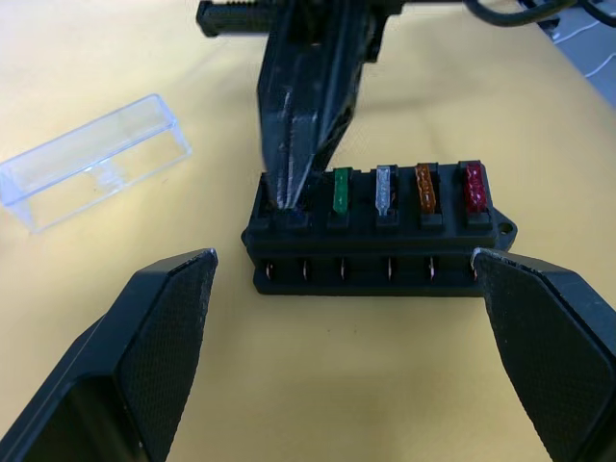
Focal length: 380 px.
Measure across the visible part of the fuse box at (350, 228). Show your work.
Real span ≈ 11.2 cm
Endpoints: (246, 228), (516, 228)
Span in pixels = 516 - 246 = 270 px
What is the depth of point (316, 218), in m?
0.143
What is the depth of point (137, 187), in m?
0.211
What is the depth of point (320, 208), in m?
0.145
